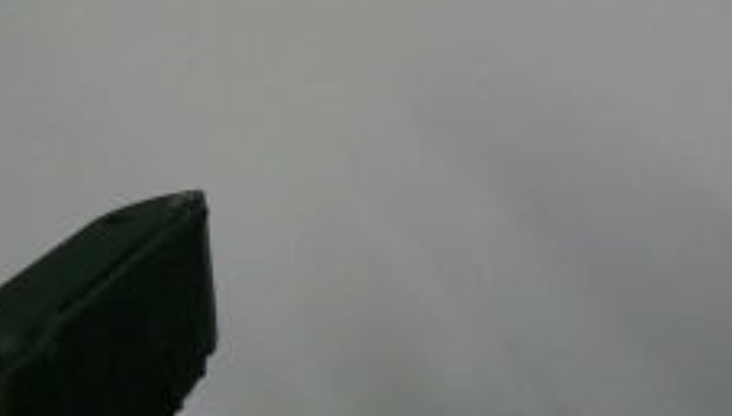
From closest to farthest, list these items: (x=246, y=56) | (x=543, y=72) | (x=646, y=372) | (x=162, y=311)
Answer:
(x=162, y=311), (x=646, y=372), (x=543, y=72), (x=246, y=56)

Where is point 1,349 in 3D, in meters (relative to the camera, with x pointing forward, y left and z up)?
(0.064, 0.029, -0.011)

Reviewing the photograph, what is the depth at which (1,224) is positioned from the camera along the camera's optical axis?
0.655 ft

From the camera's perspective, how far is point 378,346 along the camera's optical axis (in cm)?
16.2

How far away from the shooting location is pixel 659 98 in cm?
18.6

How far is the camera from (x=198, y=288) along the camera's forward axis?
91 millimetres

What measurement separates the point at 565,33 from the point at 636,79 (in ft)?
0.089

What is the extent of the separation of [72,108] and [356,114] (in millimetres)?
84

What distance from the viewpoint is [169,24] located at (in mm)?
233

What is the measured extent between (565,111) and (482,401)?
8.4 centimetres

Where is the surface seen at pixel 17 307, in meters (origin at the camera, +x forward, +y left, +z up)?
(0.070, 0.031, -0.009)

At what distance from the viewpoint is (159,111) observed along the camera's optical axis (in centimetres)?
21.3

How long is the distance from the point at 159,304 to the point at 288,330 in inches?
3.44

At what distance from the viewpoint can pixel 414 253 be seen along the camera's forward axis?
0.174 meters

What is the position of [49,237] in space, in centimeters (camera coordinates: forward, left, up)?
(19.5, 7.9, -0.7)

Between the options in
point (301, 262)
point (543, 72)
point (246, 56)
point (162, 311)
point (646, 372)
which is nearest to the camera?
point (162, 311)

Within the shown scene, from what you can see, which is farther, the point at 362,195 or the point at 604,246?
the point at 362,195

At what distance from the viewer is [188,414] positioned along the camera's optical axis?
0.162 m

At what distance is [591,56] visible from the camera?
0.199m

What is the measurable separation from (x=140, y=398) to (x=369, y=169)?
0.116 meters

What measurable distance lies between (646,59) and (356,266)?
104mm

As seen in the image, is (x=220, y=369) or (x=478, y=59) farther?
(x=478, y=59)

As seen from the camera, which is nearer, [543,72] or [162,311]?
[162,311]
